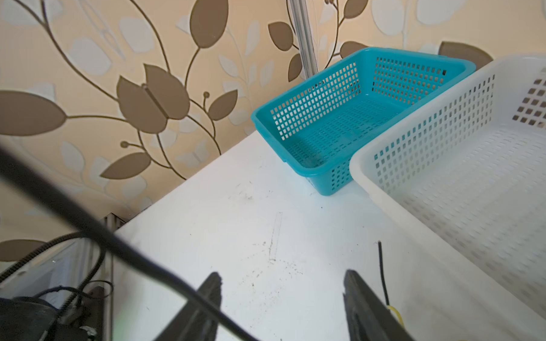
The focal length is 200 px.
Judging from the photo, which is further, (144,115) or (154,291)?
(144,115)

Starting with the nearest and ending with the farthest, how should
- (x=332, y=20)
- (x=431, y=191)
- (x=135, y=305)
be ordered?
(x=431, y=191)
(x=135, y=305)
(x=332, y=20)

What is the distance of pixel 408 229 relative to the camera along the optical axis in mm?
191

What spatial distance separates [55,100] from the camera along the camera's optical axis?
0.425 meters

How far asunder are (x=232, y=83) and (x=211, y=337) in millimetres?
601

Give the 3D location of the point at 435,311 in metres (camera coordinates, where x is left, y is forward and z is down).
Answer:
(-0.184, 0.222, 0.149)

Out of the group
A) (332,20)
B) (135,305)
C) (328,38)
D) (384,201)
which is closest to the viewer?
(384,201)

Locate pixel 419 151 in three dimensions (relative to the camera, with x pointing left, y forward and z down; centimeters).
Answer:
(-22.8, 30.4, -2.9)

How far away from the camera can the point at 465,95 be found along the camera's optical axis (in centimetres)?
29.9

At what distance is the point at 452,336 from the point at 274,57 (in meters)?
0.675

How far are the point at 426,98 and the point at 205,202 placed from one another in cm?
46.1

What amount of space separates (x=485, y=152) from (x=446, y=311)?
251mm

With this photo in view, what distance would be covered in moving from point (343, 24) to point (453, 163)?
414mm

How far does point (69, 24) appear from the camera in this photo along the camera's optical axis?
391mm

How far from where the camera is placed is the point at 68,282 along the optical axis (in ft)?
1.468

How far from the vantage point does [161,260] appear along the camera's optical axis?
0.409m

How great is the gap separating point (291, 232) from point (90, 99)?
0.493 m

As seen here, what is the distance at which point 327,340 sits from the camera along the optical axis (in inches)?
9.49

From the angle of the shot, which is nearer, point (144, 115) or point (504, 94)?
point (504, 94)

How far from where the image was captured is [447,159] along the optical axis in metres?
0.324

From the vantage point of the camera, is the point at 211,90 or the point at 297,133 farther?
the point at 211,90

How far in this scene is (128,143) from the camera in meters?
0.521

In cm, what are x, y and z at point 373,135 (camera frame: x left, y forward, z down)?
(-14.7, 28.7, -4.7)
